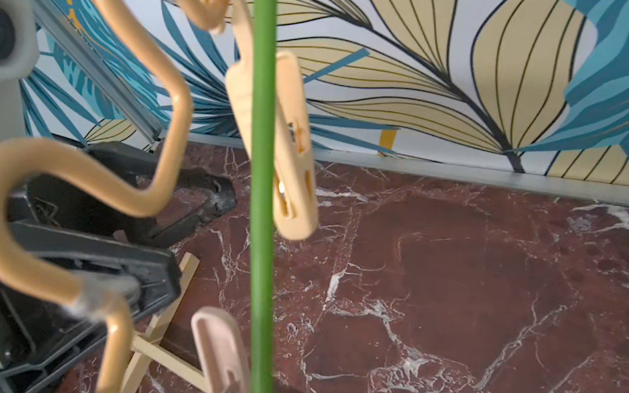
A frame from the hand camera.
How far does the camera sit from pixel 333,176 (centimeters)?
56.5 cm
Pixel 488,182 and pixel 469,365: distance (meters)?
0.201 m
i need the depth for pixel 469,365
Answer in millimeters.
383 mm
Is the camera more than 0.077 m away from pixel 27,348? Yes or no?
yes
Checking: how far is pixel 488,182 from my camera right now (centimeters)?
49.2 cm
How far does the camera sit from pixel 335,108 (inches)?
21.4 in
